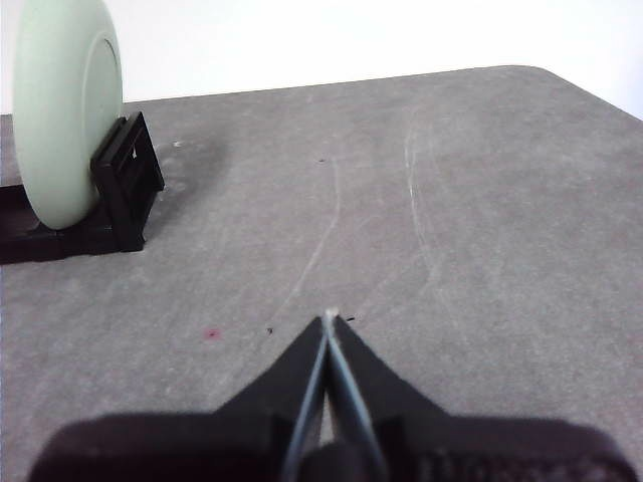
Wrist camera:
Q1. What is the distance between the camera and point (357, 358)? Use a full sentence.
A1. Along the camera's viewing axis, point (357, 358) is 100 millimeters out.

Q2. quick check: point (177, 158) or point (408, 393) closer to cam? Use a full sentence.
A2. Between point (177, 158) and point (408, 393), the lens is nearest to point (408, 393).

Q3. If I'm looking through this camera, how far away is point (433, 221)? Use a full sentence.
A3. Measured from the camera, point (433, 221) is 382 millimeters away.

